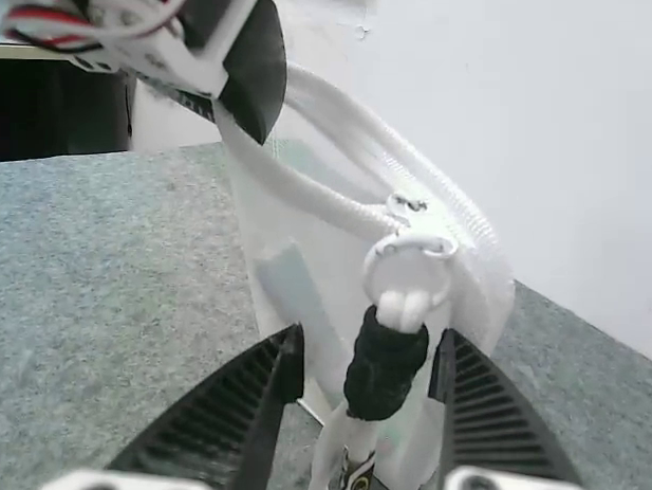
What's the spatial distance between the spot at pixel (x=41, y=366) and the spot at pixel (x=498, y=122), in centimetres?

42.7 cm

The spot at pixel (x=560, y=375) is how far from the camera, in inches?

14.7 in

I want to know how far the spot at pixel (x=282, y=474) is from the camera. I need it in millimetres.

253 mm

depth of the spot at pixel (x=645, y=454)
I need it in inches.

12.4 in

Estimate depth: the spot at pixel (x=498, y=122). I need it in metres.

0.465 m

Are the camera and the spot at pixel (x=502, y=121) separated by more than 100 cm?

No

